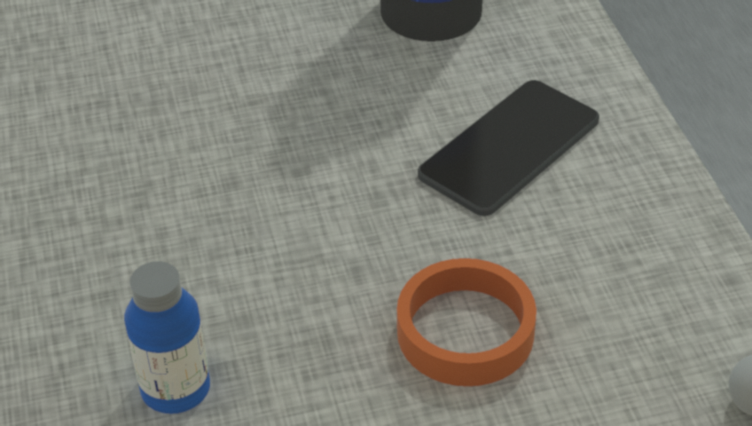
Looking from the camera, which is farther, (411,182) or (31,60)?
(31,60)

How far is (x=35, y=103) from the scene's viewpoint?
1123mm

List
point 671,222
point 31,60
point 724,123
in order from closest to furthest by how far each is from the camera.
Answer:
point 671,222, point 31,60, point 724,123

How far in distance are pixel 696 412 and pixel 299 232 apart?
0.309 m

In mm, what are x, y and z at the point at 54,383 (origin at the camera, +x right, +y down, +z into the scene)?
(-212, 113, 919)

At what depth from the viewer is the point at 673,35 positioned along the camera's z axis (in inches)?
92.11

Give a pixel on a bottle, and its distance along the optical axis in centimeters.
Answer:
[166, 340], 84.9 centimeters

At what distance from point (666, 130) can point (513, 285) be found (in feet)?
0.746

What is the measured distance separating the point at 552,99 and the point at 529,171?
0.086 meters

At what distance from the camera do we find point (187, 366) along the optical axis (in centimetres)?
87.3

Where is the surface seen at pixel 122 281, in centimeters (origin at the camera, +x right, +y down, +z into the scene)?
(-17.9, 4.9, 98.2)

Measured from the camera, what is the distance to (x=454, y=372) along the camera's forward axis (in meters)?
0.902

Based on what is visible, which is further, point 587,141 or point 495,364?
point 587,141

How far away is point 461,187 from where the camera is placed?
103.2cm

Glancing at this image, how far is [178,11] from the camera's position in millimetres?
1208

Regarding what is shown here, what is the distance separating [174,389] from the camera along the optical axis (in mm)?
882

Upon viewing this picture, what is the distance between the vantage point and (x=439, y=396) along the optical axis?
2.970 feet

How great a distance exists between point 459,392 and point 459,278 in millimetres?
90
